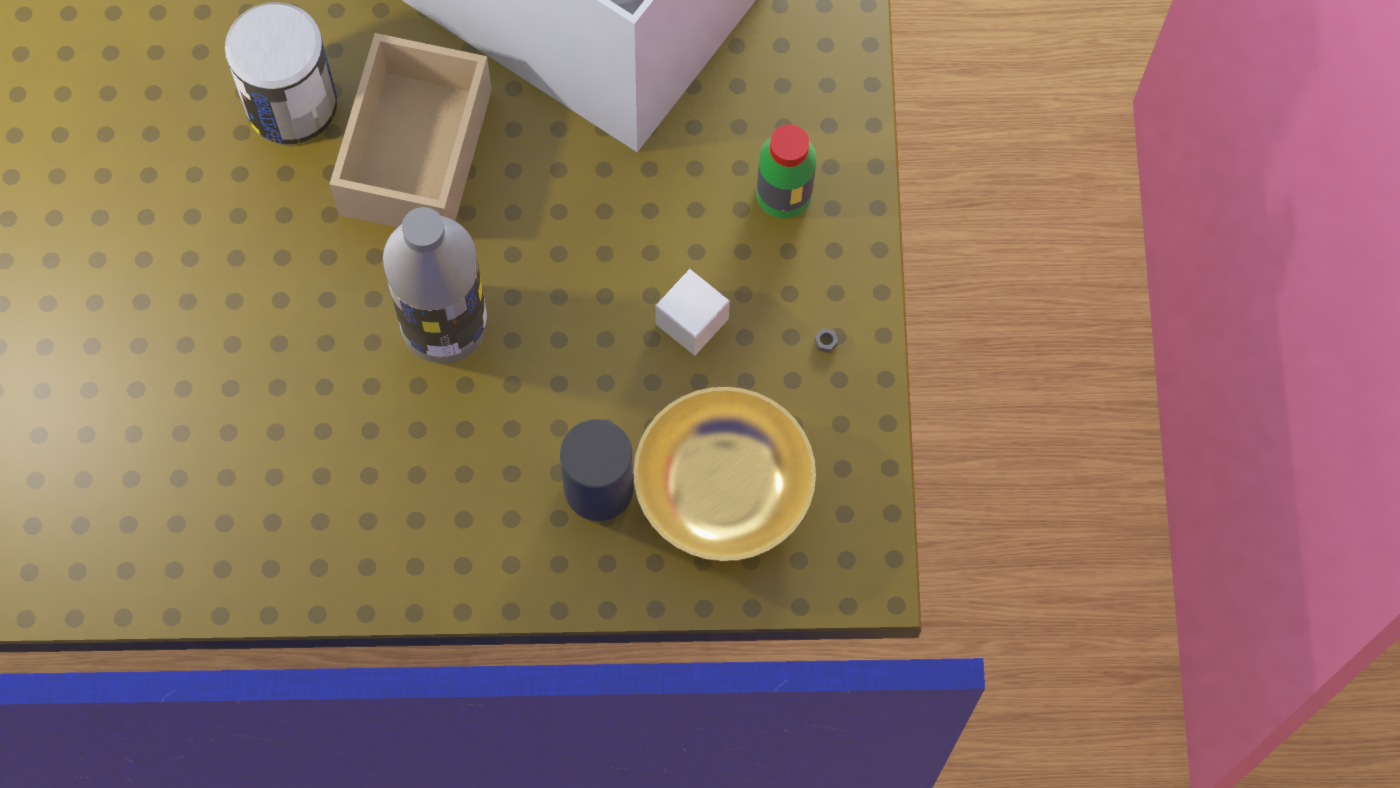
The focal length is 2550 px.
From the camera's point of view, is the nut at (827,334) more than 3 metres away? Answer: nope
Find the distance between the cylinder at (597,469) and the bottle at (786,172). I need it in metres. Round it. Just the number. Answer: 0.3
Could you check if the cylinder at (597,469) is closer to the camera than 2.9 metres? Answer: yep
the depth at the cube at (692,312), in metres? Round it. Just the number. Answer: 2.0
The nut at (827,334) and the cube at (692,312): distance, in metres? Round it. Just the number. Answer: 0.1
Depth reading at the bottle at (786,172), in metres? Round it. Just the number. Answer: 2.0
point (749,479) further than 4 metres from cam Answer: nope
